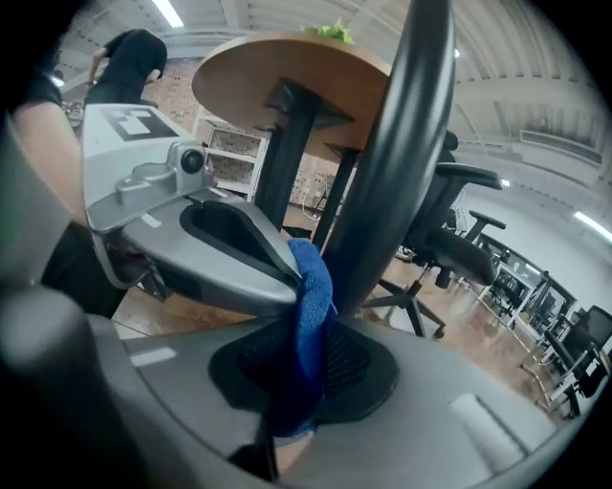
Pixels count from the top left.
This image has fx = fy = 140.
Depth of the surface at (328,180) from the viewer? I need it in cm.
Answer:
259.0
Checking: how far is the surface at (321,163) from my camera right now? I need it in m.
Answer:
2.489
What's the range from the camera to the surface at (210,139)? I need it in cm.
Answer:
184.5
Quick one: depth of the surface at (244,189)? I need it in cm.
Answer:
214.4
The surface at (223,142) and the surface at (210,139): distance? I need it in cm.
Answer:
23.2
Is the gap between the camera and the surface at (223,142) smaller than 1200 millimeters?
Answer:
No.
